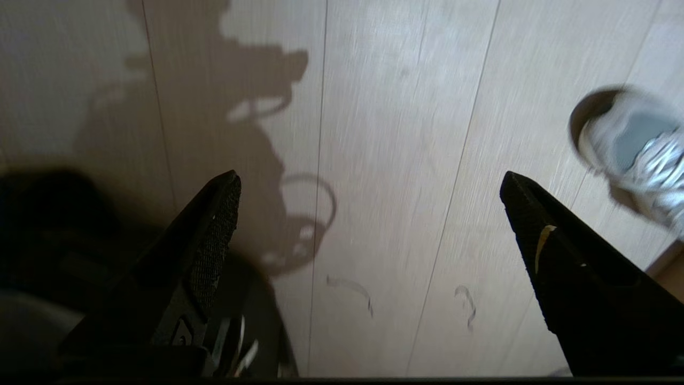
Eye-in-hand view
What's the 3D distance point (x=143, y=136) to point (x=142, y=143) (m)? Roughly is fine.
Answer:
0.01 meters.
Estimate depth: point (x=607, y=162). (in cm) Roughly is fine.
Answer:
44 centimeters.
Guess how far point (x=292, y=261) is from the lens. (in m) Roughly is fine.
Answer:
0.54 meters.
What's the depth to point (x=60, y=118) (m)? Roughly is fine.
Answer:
0.42 meters.
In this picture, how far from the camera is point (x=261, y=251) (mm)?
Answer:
529 millimeters.
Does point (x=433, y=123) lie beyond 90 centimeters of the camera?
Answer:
Nope.
